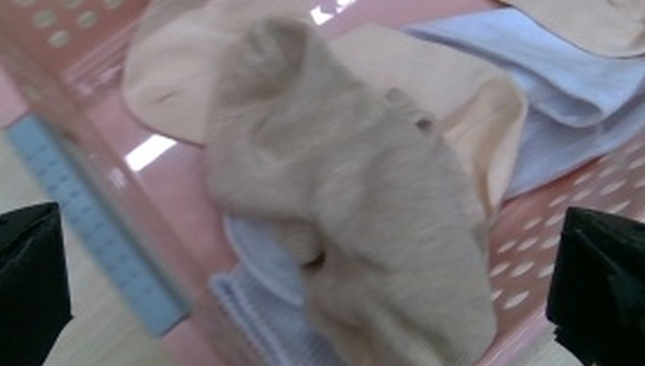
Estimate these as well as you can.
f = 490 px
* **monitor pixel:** not in this picture
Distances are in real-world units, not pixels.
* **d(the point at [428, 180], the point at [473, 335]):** 5.7 cm
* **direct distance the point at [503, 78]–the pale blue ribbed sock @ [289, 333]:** 13.7 cm
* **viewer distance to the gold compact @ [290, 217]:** not in this picture
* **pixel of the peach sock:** [450, 94]
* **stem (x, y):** not in frame
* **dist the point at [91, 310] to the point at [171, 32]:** 13.2 cm
